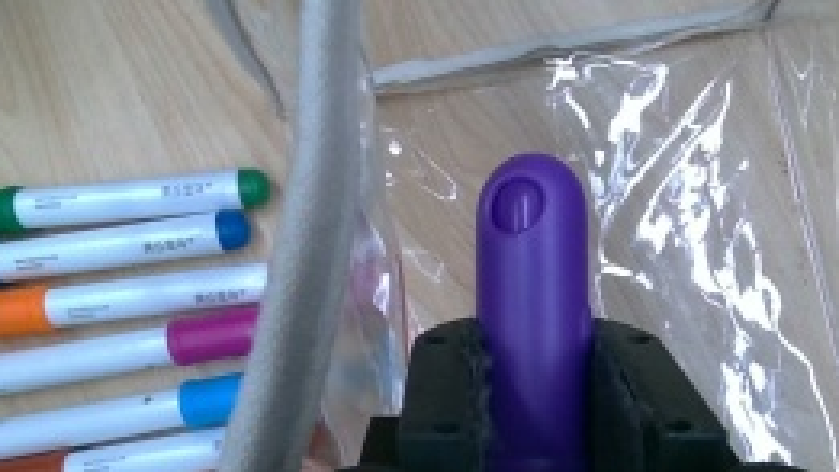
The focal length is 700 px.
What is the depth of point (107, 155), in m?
0.27
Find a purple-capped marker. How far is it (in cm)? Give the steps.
Pixel: (535, 319)
Edge pixels: (483, 325), (589, 325)
Span in the image = 589 - 483 = 106 px
Actual span ~ 1.6 cm
Depth = focal length * actual span / span in the image = 700 * 1.6 / 106 = 10.6 cm
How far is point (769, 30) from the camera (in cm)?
28.1
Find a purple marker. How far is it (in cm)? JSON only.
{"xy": [207, 335], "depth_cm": 24.6}
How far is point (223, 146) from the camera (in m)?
0.27
